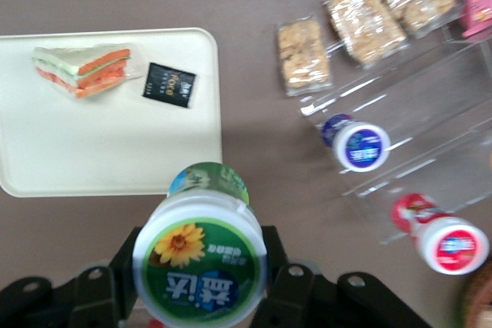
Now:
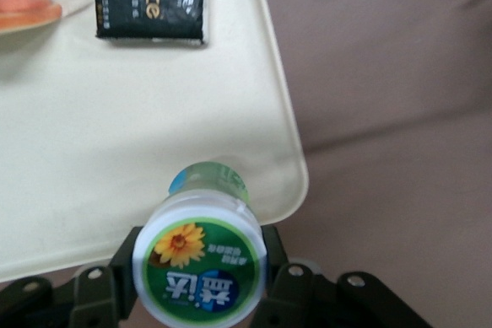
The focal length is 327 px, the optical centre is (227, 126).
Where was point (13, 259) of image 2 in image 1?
[70, 186]
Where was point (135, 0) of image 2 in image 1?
[163, 86]
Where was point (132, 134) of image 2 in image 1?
[146, 138]
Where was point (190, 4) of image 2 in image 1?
[186, 93]
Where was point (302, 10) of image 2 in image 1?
[234, 102]
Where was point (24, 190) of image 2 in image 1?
[85, 153]
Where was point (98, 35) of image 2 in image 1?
[143, 95]
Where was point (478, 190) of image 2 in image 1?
[297, 197]
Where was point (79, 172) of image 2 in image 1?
[116, 150]
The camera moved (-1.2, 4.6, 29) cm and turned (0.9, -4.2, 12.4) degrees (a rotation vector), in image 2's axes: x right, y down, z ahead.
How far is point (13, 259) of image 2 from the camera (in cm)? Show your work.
Same point in image 1: (70, 186)
Lens distortion: small
Corrected for the turn = (70, 186) rotated by (-0.9, 4.2, -12.4) degrees = (114, 218)
Shift in x = 114 − 13 = 101 px
Pixels from centre = 114 − 227 = -113 px
Depth = (focal length × move right − pixels from centre × move ahead) ÷ shift = (327 × (-1.2) − (-113) × 29) ÷ 101 = (-392.4 − (-3277)) ÷ 101 = 2884.6 ÷ 101 = 28.6 cm
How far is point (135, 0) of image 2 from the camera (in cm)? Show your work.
Same point in image 1: (163, 86)
Lens distortion: small
Corrected for the turn = (163, 86) rotated by (-0.9, 4.2, -12.4) degrees = (181, 104)
Shift in y = 104 − 0 = 104 px
Pixels from centre = 104 − 126 = -22 px
Depth = (focal length × move down − pixels from centre × move ahead) ÷ shift = (327 × 4.6 − (-22) × 29) ÷ 104 = (1504.2 − (-638)) ÷ 104 = 2142.2 ÷ 104 = 20.6 cm
